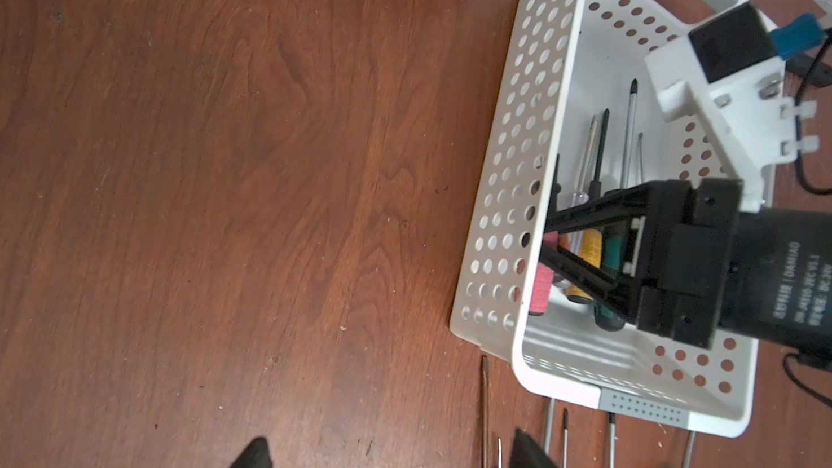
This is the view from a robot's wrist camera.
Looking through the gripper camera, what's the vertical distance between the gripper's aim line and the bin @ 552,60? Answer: 7.2 centimetres up
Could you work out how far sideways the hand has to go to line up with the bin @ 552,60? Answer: 10.1 centimetres to the right
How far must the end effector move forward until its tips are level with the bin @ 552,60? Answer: 19.3 centimetres
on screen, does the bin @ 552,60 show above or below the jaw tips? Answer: above
